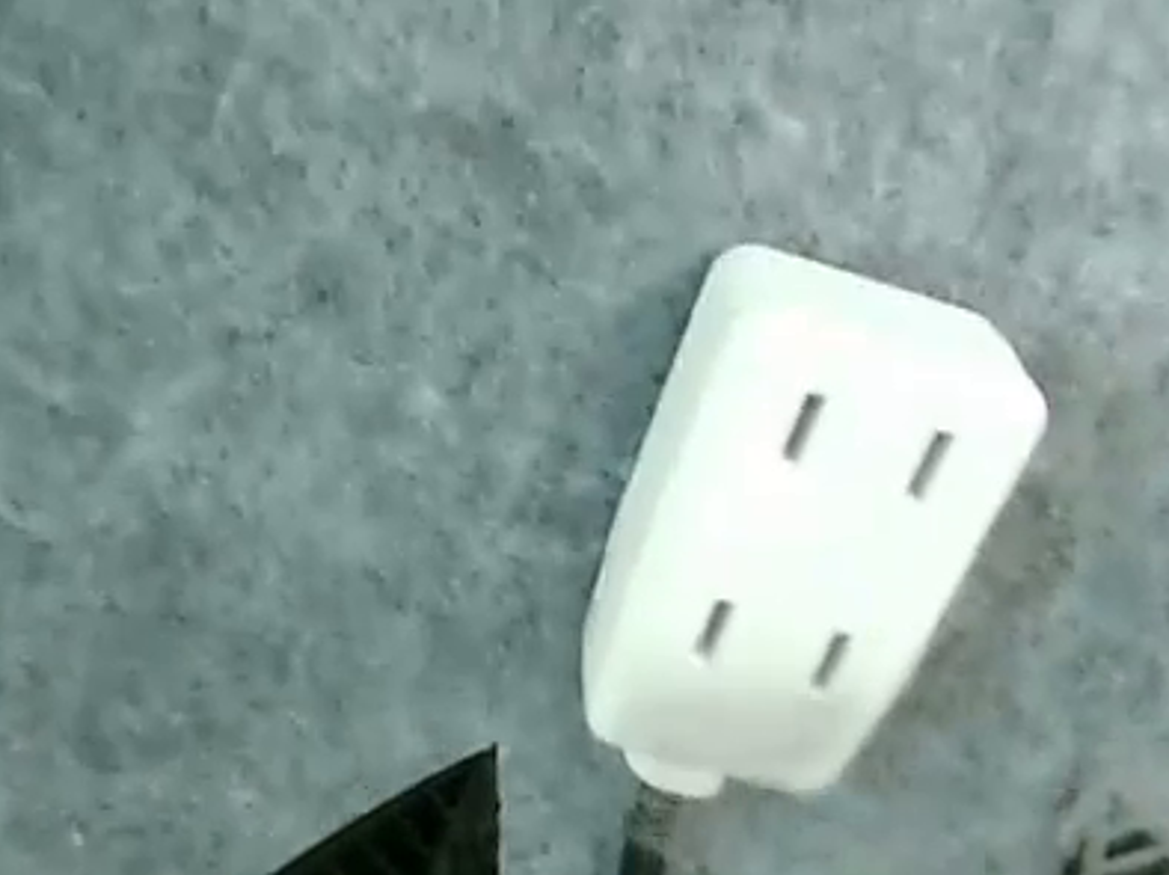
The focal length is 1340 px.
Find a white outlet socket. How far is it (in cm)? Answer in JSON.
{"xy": [811, 526], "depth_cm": 12.3}
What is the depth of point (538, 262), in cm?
12.9
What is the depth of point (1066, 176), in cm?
12.6
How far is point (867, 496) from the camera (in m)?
0.122
